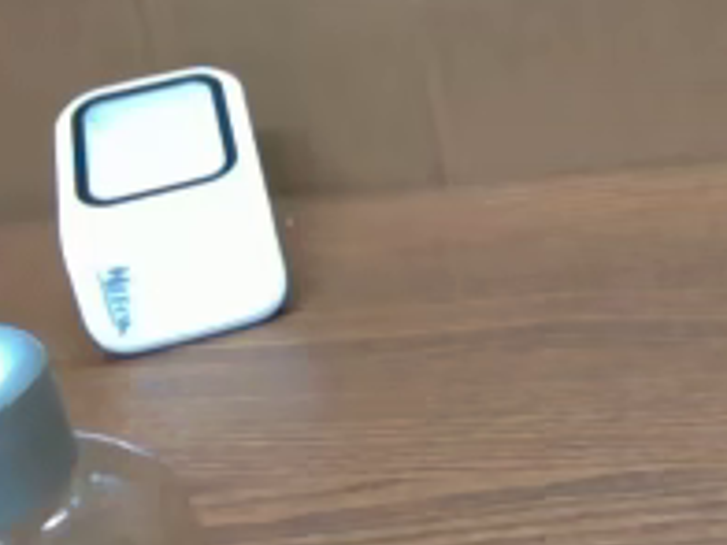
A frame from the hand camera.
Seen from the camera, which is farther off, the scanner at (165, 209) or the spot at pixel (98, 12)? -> I think the spot at pixel (98, 12).
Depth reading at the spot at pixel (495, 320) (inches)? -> 20.3 in.
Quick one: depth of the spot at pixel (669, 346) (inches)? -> Approximately 18.3 in.
